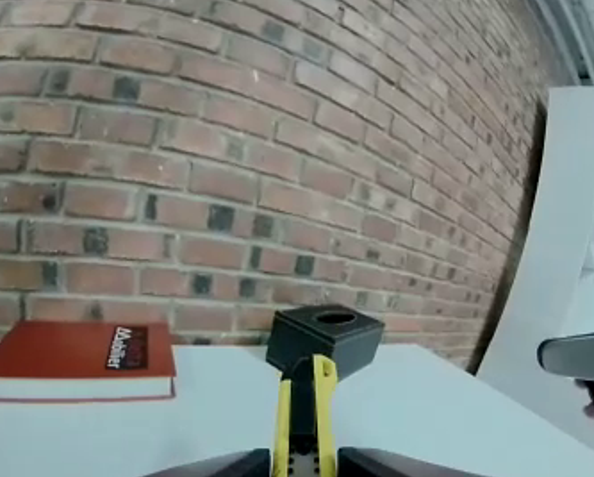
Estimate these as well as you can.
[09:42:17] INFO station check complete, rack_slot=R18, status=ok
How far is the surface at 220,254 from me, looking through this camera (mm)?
449mm
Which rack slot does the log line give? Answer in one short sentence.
The log line gives rack slot R18.
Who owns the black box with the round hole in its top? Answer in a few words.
Can't tell from the photo.
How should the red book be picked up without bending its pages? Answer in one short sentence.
Hold it firmly by both covers so that it stays closed.
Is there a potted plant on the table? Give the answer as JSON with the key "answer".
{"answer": "no"}
